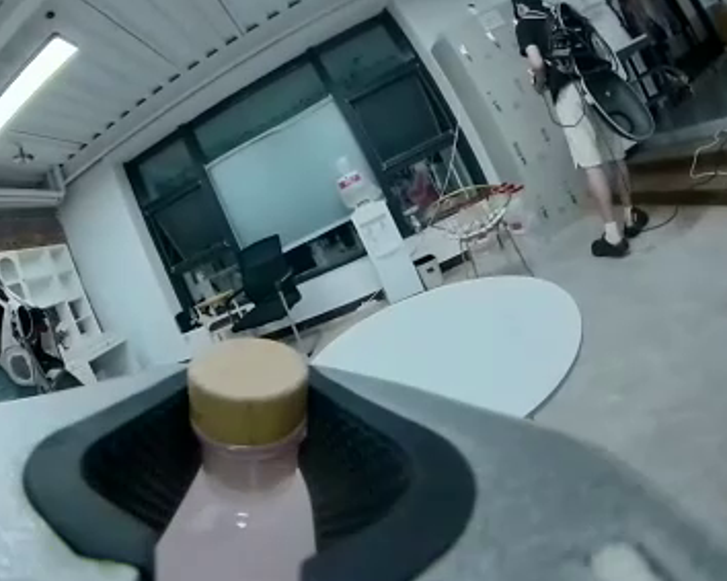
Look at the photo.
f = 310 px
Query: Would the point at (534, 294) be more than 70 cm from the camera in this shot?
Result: nope
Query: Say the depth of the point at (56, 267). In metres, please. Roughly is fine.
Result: Depth: 2.30 m.
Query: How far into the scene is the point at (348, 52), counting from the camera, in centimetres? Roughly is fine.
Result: Its depth is about 270 cm.
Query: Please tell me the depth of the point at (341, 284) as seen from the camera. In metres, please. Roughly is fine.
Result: It's about 2.97 m away.
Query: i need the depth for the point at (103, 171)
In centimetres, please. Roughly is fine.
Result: The point at (103, 171) sits about 249 cm away.
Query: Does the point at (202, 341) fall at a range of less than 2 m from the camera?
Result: nope
